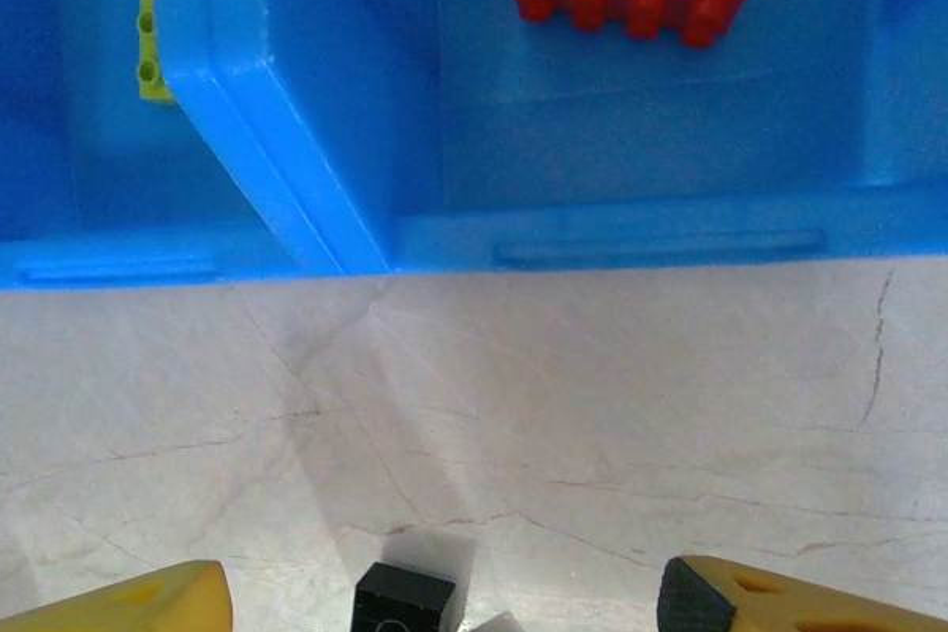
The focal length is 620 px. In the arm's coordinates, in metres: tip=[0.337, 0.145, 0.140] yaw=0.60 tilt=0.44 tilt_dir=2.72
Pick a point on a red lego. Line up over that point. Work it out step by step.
Red lego: at (698, 7)
Where the gripper would land: (531, 429)
Error right in the image ≈ 0.046 m
Error up in the image ≈ 0.120 m
Image right, in the arm's axes = (cos(yaw), sin(yaw)) = (cos(0.60), sin(0.60)) = (0.825, 0.565)
Image up, in the arm's axes = (-sin(yaw), cos(yaw)) = (-0.565, 0.825)
Move = error right · image right + error up · image up = 0.046 · (0.825, 0.565) + 0.120 · (-0.565, 0.825) = (-0.030, 0.125) m
Goal = tip + move = (0.337, 0.145) + (-0.030, 0.125) = (0.307, 0.270) m
Length of the move = √((-0.030)² + 0.125²) = 0.129 m
Lined up before moving (within 0.02 m)? 0.129 ≥ 0.02, so no
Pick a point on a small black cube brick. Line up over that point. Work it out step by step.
Small black cube brick: at (402, 610)
Where the gripper would land: (531, 429)
Error right in the image ≈ -0.041 m
Error up in the image ≈ -0.060 m
Image right, in the arm's axes = (cos(yaw), sin(yaw)) = (cos(0.60), sin(0.60)) = (0.825, 0.565)
Image up, in the arm's axes = (-sin(yaw), cos(yaw)) = (-0.565, 0.825)
Move = error right · image right + error up · image up = -0.041 · (0.825, 0.565) + (-0.060) · (-0.565, 0.825) = (0.000, -0.073) m
Goal = tip + move = (0.337, 0.145) + (0.000, -0.073) = (0.337, 0.072) m
Length of the move = √(0.000² + (-0.073)²) = 0.073 m
Lined up before moving (within 0.02 m)? 0.073 ≥ 0.02, so no
